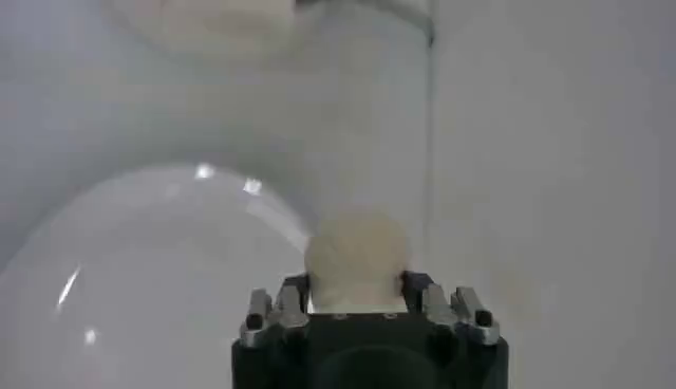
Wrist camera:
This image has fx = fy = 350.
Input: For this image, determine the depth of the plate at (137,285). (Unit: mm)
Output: 347mm
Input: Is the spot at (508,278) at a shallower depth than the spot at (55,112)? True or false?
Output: False
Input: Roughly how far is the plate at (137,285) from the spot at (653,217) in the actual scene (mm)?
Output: 473mm
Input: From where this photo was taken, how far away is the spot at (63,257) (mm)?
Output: 316mm
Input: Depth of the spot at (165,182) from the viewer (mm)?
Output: 352mm
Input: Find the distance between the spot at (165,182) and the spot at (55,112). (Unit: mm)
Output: 119mm
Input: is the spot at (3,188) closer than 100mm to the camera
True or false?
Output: False
